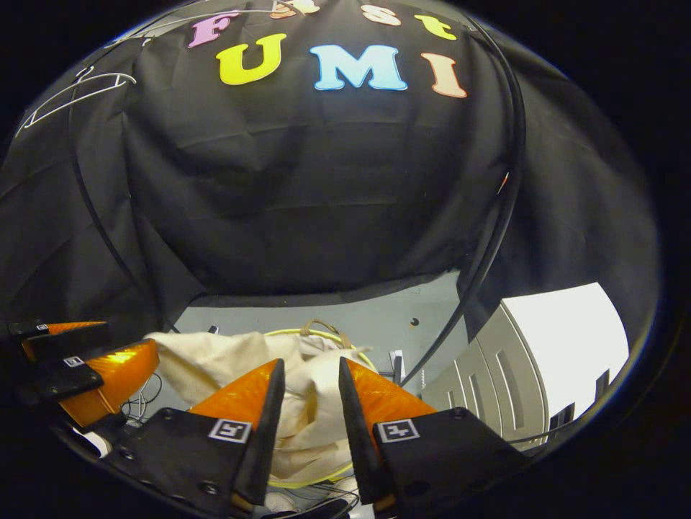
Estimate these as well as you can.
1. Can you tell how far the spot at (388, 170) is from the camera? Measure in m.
0.805 m.
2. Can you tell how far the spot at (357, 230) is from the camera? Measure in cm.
95.8 cm.
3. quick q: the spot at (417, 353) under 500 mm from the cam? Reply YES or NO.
NO.
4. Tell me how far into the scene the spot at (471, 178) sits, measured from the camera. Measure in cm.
85.5 cm.
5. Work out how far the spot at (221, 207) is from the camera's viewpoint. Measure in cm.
78.0 cm.
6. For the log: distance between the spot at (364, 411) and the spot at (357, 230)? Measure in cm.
89.9 cm.
